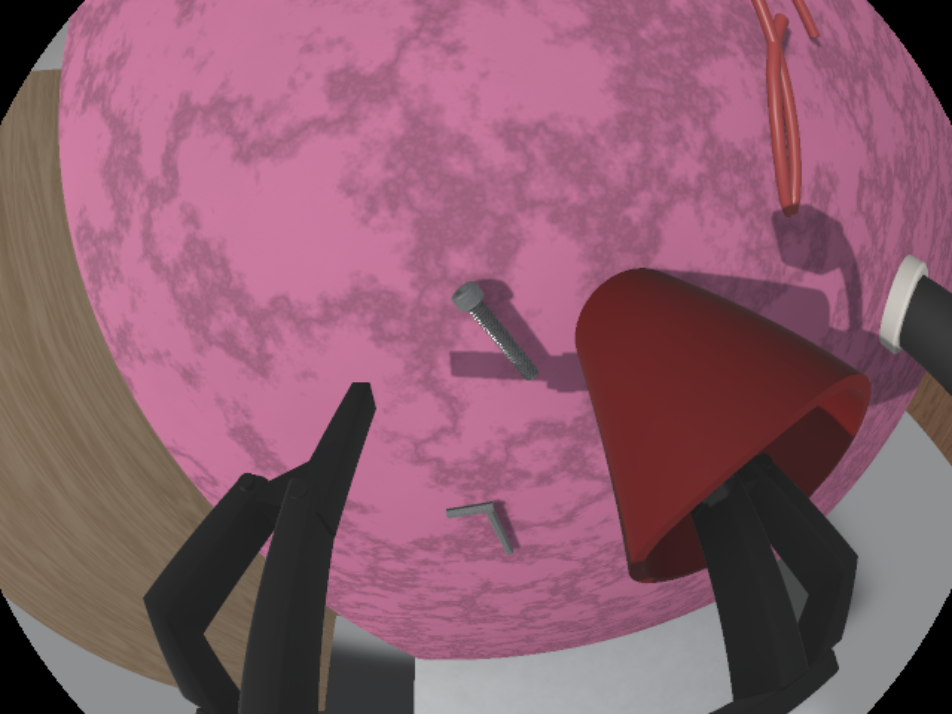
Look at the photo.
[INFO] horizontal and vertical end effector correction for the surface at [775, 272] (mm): right: 126 / up: 41
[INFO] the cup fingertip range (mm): 61
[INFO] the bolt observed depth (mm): 105
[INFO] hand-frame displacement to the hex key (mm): left: 1 / down: 104 / forward: 19
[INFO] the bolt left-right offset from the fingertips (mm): left: 5
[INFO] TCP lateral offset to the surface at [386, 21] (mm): left: 37
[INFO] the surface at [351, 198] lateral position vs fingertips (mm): left: 48
